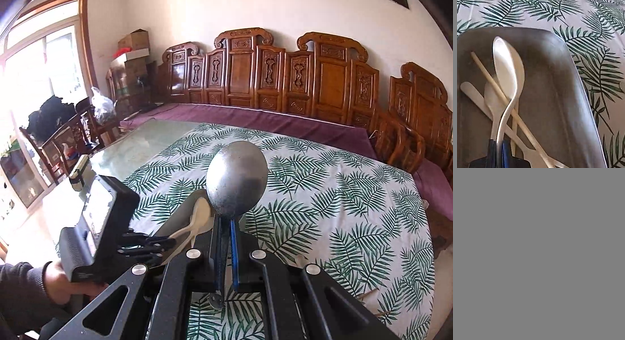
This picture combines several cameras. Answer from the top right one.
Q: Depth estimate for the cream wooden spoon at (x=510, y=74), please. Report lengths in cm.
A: I'd estimate 15.9 cm.
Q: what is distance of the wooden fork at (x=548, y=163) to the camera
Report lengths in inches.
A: It's about 6.1 in away.
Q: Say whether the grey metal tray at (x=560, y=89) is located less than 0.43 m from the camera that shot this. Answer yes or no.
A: Yes
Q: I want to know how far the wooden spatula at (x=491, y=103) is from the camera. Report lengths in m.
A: 0.178 m from the camera.
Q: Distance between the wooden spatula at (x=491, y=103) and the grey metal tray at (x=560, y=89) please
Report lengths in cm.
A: Around 8.3 cm, point to point.
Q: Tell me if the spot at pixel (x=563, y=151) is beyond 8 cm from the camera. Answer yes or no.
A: Yes
